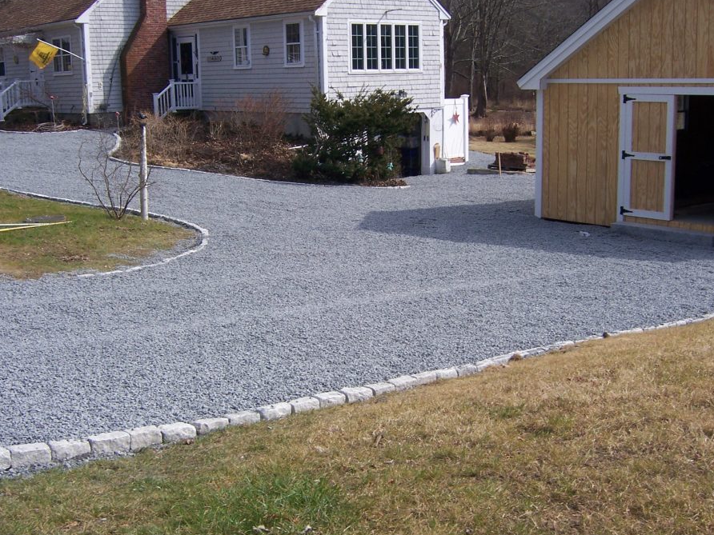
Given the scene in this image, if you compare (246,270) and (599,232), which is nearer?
(246,270)

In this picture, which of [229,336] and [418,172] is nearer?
[229,336]

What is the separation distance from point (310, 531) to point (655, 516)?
64.9 inches

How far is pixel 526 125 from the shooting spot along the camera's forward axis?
126 feet

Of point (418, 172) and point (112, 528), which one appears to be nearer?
point (112, 528)

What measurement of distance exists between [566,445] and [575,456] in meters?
0.16

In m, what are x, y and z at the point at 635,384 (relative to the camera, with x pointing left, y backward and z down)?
(-1.91, -6.13, 0.80)

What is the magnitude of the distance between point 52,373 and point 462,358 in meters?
3.50

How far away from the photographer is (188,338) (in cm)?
847

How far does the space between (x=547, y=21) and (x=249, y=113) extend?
36.3 m

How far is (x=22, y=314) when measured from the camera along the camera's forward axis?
9.35 meters

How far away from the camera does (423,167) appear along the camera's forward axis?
24.5 m

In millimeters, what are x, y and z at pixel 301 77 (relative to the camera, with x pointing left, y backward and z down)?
(1626, -25956, -5543)

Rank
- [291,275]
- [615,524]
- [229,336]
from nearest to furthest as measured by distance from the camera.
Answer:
[615,524] → [229,336] → [291,275]

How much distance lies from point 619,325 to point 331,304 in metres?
3.06

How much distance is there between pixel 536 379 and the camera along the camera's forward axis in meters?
6.56

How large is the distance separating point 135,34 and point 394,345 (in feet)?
80.0

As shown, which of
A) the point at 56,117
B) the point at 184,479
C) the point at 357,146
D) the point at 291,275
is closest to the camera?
the point at 184,479

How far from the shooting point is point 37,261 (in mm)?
11792

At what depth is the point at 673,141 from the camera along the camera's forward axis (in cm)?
1396

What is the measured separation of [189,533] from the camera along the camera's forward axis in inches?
168

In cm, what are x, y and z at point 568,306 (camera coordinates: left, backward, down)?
(-232, -980, 43)

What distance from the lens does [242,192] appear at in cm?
1857
